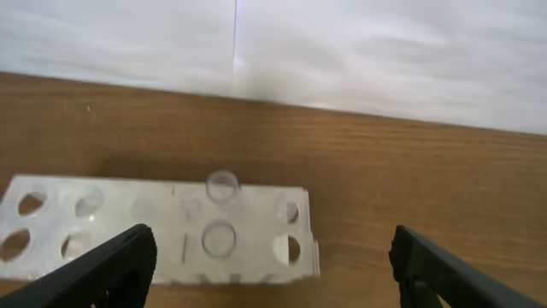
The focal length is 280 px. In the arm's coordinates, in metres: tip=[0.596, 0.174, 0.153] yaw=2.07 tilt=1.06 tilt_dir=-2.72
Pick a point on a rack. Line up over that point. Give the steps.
Rack: at (128, 213)
Going straight down, the gripper lands at: (255, 275)
Offset right in the picture ≈ -0.076 m
Offset up in the picture ≈ 0.029 m
Picture right, in the arm's axes = (cos(yaw), sin(yaw)) = (cos(2.07), sin(2.07)) = (-0.479, 0.878)
Picture up, in the arm's axes = (-sin(yaw), cos(yaw)) = (-0.878, -0.479)
Move = offset right × picture right + offset up × picture up = -0.076 × (-0.479, 0.878) + 0.029 × (-0.878, -0.479) = (0.011, -0.081) m
Target = tip + move = (0.596, 0.174) + (0.011, -0.081) = (0.607, 0.093) m
Distance to move = √(0.011² + (-0.081)²) = 0.082 m
Lined up before moving (within 0.02 m)? 0.082 ≥ 0.02, so no
